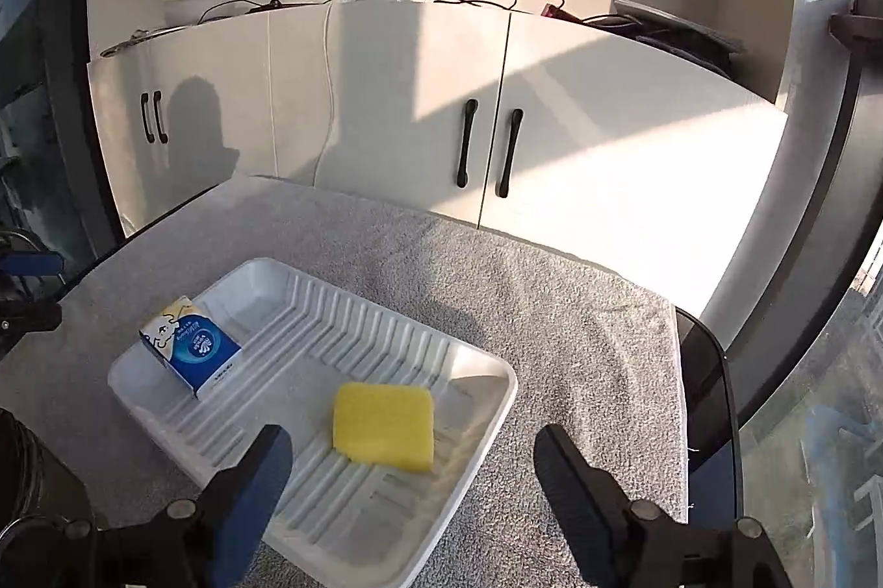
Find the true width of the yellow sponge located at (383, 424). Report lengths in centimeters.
The width of the yellow sponge located at (383, 424) is 6.6 cm.

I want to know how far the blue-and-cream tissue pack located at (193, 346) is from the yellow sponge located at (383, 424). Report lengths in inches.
Going straight from the blue-and-cream tissue pack located at (193, 346) to the yellow sponge located at (383, 424) covers 6.2 in.

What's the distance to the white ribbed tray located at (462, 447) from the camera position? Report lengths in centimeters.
The white ribbed tray located at (462, 447) has a depth from the camera of 26.2 cm.

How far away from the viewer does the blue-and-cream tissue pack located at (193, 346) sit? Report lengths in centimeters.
The camera sees the blue-and-cream tissue pack located at (193, 346) at a depth of 27.4 cm.

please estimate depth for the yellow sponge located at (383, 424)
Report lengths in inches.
In this image, the depth of the yellow sponge located at (383, 424) is roughly 9.8 in.

